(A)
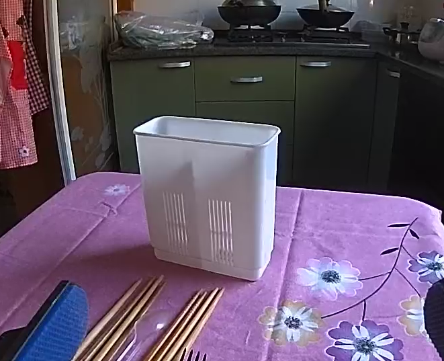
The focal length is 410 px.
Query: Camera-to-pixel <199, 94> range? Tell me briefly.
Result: Maybe 1.93 m.
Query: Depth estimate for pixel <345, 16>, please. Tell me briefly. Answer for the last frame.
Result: 1.95 m, roughly.
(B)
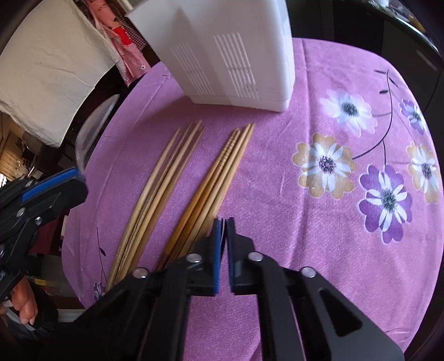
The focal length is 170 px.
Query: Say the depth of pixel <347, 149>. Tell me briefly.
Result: 0.13 m, roughly.
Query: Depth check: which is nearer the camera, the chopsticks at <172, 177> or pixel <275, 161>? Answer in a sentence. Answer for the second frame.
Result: That's pixel <275, 161>.
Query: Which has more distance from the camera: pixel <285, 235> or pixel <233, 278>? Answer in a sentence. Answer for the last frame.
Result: Pixel <285, 235> sits farther back.
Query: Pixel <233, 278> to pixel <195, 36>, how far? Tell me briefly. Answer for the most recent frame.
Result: About 0.18 m.
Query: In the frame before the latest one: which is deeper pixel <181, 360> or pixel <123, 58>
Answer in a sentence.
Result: Pixel <123, 58> is farther.
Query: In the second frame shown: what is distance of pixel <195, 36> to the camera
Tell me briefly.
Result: About 0.11 m.
